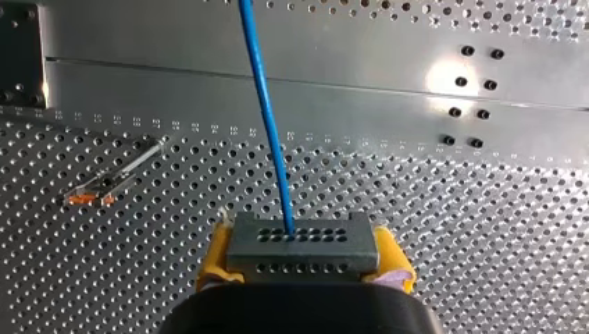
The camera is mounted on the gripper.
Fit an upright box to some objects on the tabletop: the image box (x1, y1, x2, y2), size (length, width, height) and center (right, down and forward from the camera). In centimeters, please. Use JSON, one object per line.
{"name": "orange and metal tool", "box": [64, 139, 163, 206], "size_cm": [3.4, 1.7, 16.2], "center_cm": [-14.3, 0.0, 36.6]}

